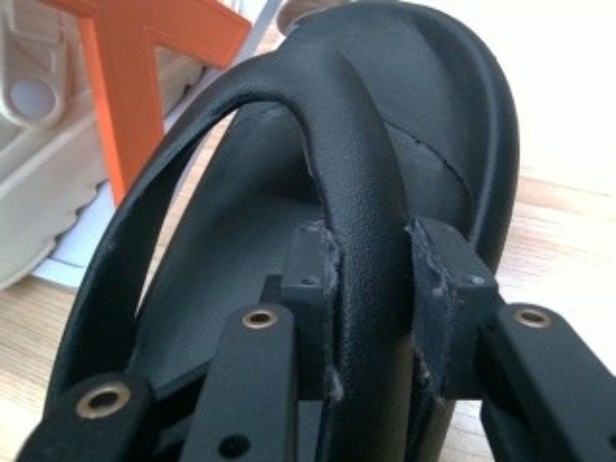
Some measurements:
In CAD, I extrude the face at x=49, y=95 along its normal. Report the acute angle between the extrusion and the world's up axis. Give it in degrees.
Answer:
81 deg
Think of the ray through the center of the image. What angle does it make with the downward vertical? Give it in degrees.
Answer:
30 deg
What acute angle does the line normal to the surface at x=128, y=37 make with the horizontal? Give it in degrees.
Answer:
1 deg
